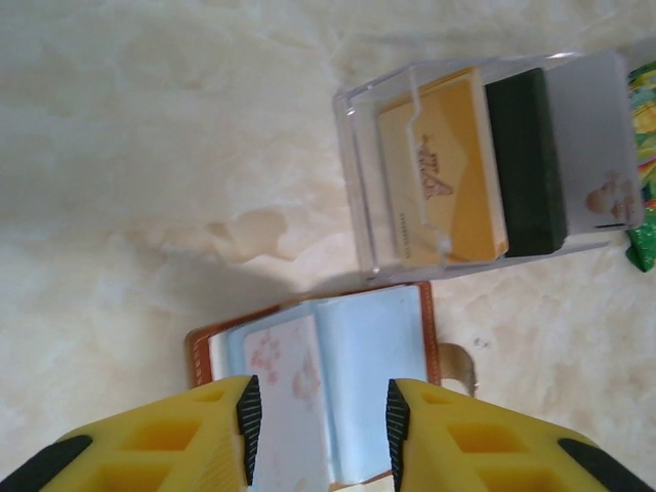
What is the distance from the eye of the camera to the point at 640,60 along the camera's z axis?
33.8 cm

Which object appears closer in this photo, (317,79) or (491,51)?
(317,79)

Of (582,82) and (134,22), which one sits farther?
(582,82)

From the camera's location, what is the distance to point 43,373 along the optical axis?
0.164 metres

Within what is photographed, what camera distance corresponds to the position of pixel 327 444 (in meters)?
0.203

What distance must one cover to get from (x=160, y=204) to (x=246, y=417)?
5.08 inches

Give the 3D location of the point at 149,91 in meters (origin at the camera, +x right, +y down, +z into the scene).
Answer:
(-0.079, -0.072, 0.184)

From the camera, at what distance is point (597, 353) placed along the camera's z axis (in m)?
0.303

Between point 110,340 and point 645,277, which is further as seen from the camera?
point 645,277

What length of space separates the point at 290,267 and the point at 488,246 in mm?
97

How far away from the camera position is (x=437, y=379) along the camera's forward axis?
238mm

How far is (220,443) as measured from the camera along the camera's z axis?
6.5 cm

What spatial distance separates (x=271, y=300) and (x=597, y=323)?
258 millimetres

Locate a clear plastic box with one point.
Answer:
(357,173)

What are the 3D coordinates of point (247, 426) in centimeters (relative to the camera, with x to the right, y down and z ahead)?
(-1.5, 3.7, 8.4)

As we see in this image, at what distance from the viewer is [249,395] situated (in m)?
0.085

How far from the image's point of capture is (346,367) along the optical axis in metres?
0.205

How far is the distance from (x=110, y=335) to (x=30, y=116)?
97mm
